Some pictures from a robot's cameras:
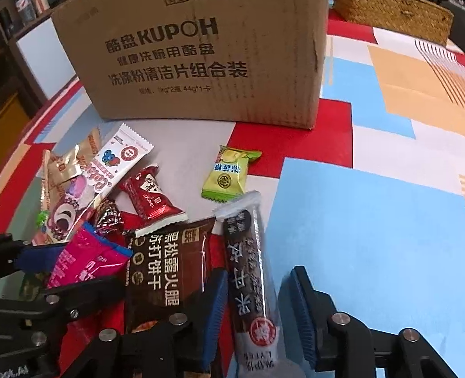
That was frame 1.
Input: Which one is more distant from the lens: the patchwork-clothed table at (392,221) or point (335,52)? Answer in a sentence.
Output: Point (335,52) sits farther back.
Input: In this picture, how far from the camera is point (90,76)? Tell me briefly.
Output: About 18.6 centimeters.
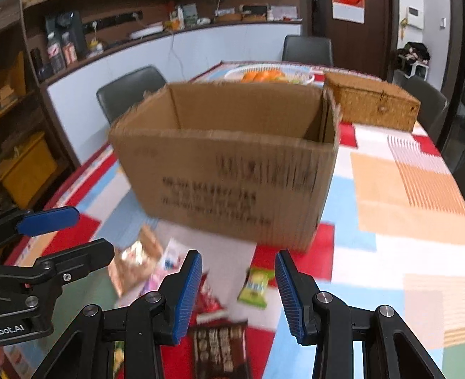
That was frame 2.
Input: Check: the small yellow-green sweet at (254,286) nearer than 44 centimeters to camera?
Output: yes
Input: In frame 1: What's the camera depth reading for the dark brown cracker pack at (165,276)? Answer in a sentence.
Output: It's 11.6 centimeters away.
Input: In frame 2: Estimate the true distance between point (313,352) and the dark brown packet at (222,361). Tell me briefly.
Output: Roughly 8.8 centimeters in a straight line.
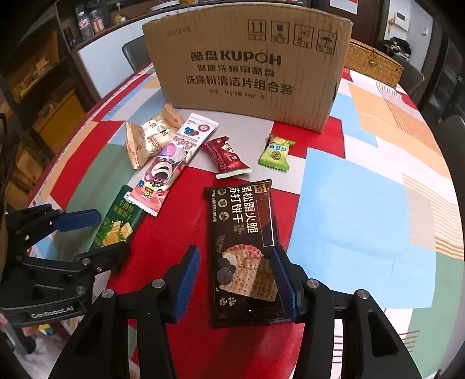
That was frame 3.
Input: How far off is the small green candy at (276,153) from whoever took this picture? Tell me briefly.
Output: About 17.1 centimeters.
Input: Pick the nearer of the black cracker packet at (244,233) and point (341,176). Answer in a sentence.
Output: That would be the black cracker packet at (244,233).
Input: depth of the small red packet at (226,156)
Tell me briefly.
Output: Approximately 16.5 centimeters.
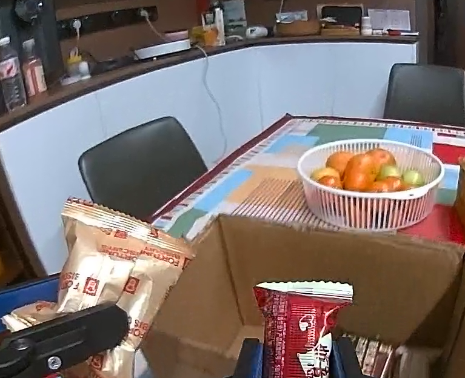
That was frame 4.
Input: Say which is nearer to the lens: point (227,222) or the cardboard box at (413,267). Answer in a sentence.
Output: It's the cardboard box at (413,267).
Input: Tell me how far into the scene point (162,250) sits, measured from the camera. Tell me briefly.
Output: Depth: 15.5 centimeters.
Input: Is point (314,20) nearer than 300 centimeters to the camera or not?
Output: yes
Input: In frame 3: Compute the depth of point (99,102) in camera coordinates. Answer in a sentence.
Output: It's roughly 31.2 centimeters from the lens.
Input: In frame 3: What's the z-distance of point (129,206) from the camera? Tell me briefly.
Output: Roughly 15.5 centimeters.
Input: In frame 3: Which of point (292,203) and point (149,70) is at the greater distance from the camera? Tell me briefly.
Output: point (149,70)
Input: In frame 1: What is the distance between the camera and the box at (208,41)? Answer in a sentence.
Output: Its depth is about 13.4 centimeters.
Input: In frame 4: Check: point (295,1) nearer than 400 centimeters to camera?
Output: yes
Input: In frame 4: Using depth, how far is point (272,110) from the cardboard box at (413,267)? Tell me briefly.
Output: About 194.9 centimeters apart.
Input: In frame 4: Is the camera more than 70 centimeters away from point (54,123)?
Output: yes
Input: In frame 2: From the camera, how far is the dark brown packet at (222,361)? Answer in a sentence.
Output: I'd estimate 15.2 centimeters.
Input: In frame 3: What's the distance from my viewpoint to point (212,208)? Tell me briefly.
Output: Roughly 14.5 centimeters.
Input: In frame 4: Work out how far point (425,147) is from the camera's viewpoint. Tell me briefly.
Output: Depth: 85.2 centimeters.
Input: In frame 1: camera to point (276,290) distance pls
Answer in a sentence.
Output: I'd estimate 11.6 centimeters.
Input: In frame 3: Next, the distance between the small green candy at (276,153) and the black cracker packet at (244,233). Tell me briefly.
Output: Around 8.8 centimeters.
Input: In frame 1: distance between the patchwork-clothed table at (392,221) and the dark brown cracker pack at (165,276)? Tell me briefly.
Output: Roughly 13.6 centimeters in a straight line.
